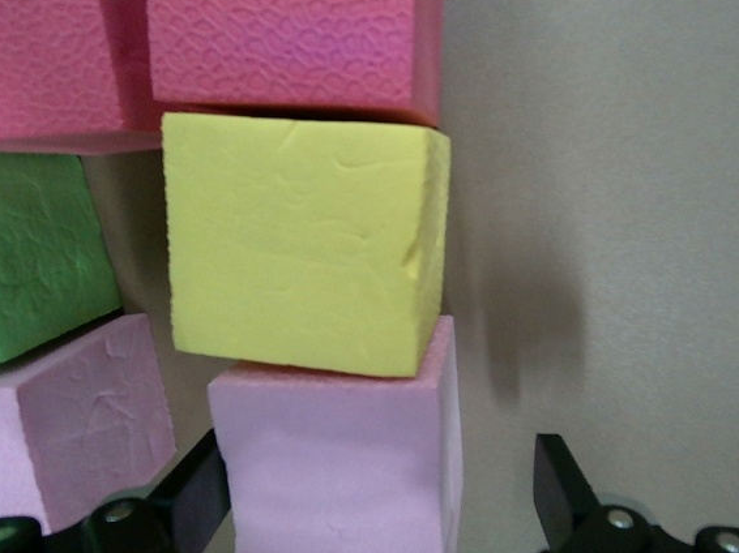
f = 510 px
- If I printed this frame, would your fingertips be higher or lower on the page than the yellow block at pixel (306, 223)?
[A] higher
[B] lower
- B
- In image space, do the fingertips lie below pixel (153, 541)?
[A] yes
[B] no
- B
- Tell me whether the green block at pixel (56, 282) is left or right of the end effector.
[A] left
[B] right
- A
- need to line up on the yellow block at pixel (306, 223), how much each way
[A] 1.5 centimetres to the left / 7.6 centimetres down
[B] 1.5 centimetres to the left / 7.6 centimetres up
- B
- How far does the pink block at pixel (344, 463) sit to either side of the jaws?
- 0.9 centimetres to the left
